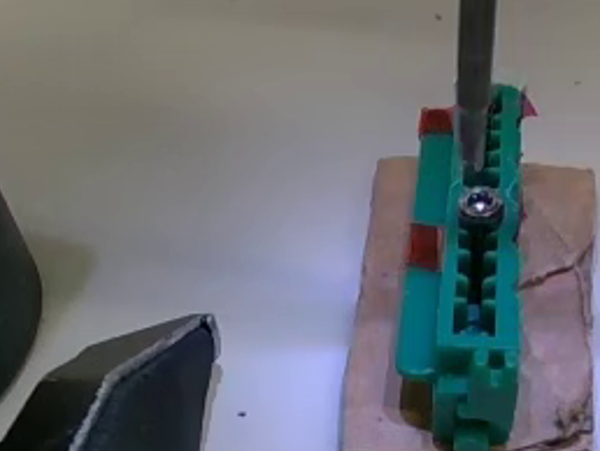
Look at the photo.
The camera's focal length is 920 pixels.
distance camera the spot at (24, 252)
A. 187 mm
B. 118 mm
B.
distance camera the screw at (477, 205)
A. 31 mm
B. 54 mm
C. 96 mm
C.
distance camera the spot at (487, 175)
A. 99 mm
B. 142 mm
A.
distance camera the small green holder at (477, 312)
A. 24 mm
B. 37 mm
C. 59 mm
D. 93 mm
D.
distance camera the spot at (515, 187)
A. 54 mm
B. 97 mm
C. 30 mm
B.
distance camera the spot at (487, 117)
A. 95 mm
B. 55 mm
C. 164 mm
A.
